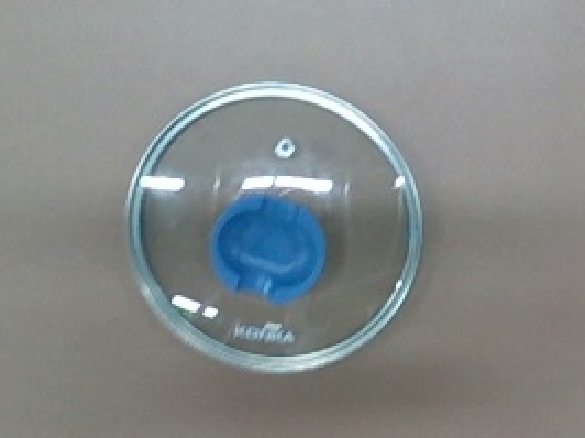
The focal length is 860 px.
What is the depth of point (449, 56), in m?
0.484
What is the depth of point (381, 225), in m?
0.509
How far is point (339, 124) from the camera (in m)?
0.490
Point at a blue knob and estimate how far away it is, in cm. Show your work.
Pixel: (267, 238)
Edges: (212, 231), (324, 264)
Size in pixels = sqrt((324 - 212)^2 + (264 - 231)^2) = 117 px
Actual size ≈ 6.3 cm
Distance from the camera = focal length * actual size / size in pixels = 860 * 6.3 / 117 = 46.3 cm
